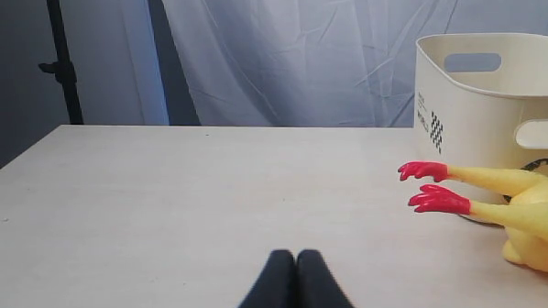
Does reaching the red feet near (436, 199) mean moving the hand left or right?
Answer: right
Teleop check — nudging the hand 30 cm forward, would it still be short of the small rubber chicken? (Y/N)
Answer: N
After a 30 cm push forward along its pointing axis, is the end effector still shy of the red feet near (436, 199)? (Y/N)
Answer: N
Would you say the small rubber chicken is left or right of the gripper?
Answer: right
